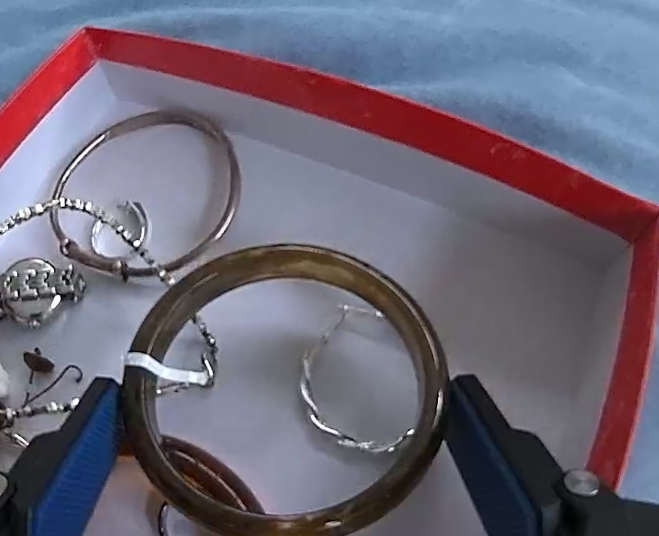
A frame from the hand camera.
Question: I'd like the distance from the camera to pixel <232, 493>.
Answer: Around 112 millimetres.

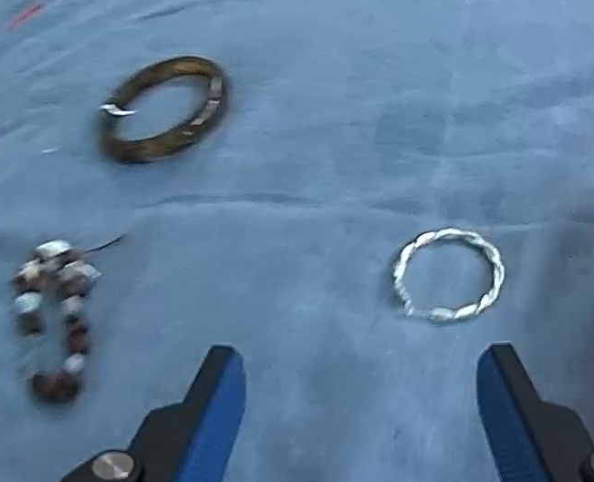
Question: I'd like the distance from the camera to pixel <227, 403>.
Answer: Around 103 millimetres.

